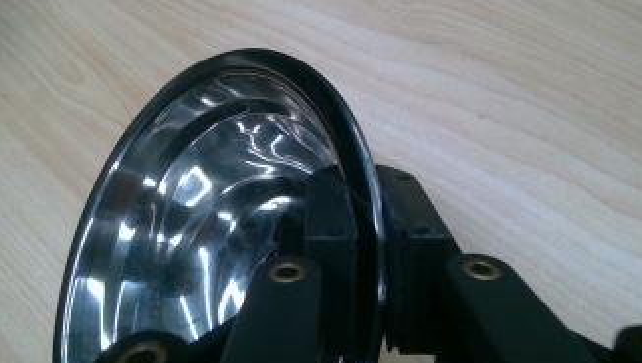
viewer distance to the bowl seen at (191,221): 0.166 m
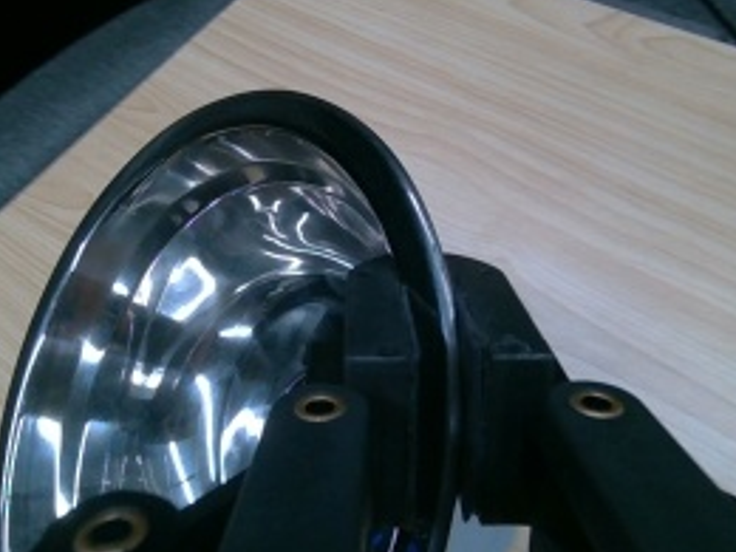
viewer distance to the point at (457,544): 0.213 m
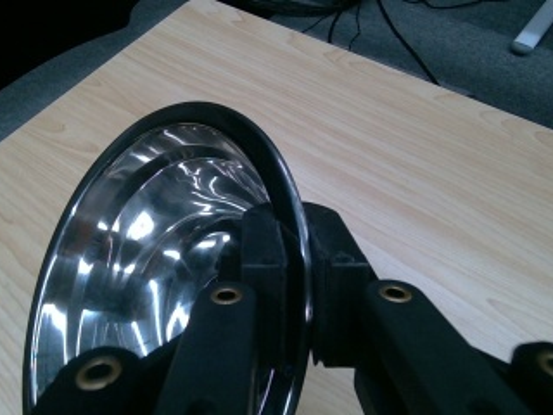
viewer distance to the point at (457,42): 1.407 m
